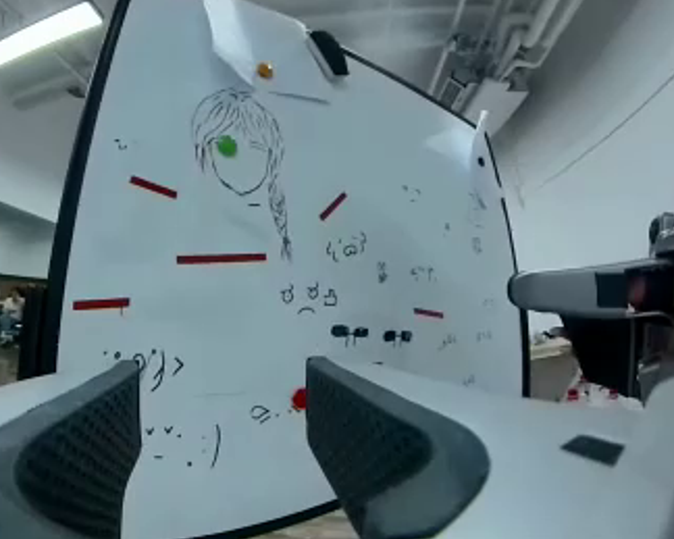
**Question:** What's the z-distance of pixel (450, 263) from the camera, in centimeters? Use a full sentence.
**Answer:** In camera coordinates, pixel (450, 263) has a depth of 75.6 centimeters.

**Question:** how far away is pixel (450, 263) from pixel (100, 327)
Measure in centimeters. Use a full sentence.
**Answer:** The distance of pixel (100, 327) from pixel (450, 263) is about 70.2 centimeters.

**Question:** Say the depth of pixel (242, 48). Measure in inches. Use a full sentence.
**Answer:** In this image, the depth of pixel (242, 48) is roughly 17.4 inches.

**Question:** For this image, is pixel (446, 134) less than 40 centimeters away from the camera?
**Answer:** no

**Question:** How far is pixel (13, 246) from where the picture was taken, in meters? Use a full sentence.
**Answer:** In this image, the depth of pixel (13, 246) is roughly 2.851 meters.

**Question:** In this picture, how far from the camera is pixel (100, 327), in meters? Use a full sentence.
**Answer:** From the viewpoint of this photo, pixel (100, 327) is 0.279 meters away.

